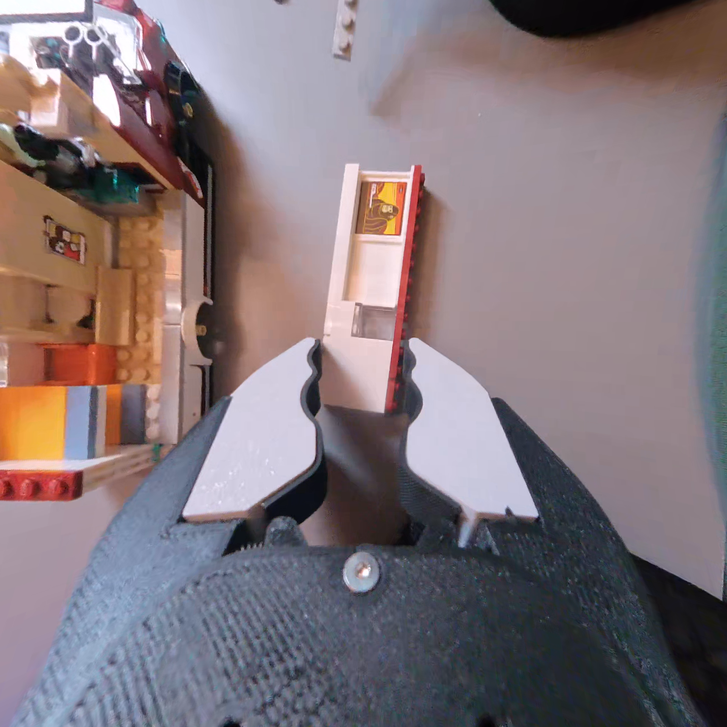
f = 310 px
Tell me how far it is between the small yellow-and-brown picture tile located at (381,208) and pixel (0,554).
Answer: 24.9 cm
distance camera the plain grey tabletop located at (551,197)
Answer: 14.8 cm
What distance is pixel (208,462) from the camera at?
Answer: 7.2 cm
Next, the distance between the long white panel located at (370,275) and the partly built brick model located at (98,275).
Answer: 11.2 cm
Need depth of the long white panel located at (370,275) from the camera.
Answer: 14.4 cm
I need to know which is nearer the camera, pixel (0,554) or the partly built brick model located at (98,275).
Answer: the partly built brick model located at (98,275)
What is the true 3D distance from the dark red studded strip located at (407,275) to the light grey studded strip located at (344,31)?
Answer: 12.8 cm
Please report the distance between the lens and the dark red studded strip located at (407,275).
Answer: 13.9 cm
